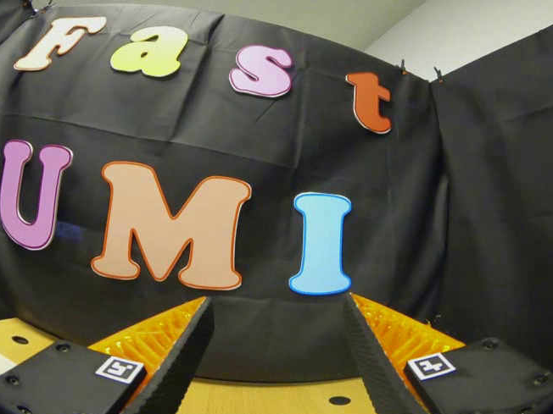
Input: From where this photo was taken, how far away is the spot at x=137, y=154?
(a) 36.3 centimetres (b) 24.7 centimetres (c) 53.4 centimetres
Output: c
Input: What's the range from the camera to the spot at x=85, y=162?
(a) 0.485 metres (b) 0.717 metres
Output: a
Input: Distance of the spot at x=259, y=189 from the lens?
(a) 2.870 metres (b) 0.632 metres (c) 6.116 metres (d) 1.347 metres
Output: b
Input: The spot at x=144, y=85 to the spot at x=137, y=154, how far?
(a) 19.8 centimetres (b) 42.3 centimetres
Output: a
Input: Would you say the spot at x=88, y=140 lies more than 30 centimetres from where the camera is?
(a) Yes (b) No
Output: a
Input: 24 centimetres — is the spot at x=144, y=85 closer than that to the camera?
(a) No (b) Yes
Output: a
